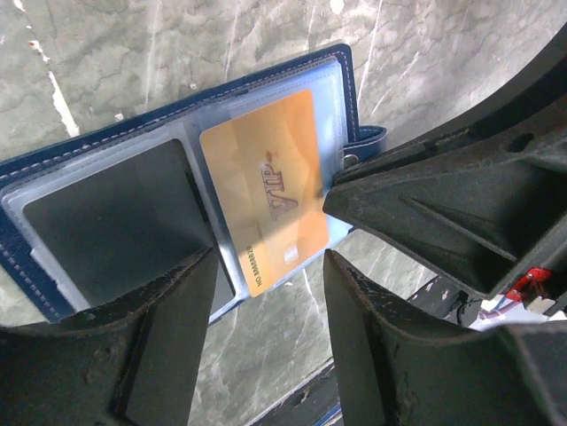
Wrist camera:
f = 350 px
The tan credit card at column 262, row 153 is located 2 inches from the end effector's fingertips.
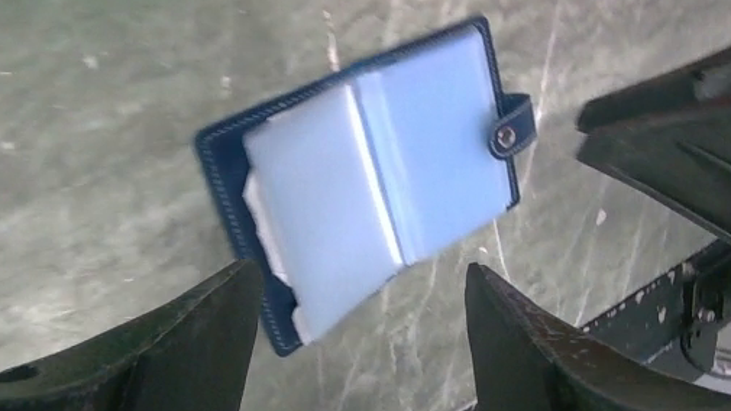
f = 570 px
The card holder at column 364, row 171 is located 4 inches from the end effector's fingertips.
